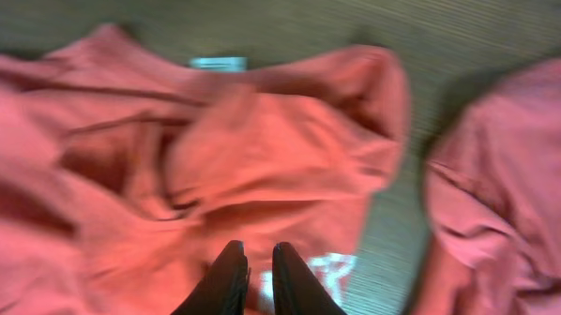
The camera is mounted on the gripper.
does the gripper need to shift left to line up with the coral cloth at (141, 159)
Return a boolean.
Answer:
True
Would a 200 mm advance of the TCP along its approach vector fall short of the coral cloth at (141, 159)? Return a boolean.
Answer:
False
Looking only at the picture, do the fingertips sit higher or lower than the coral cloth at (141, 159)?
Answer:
Lower
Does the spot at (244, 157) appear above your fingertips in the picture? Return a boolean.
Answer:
True
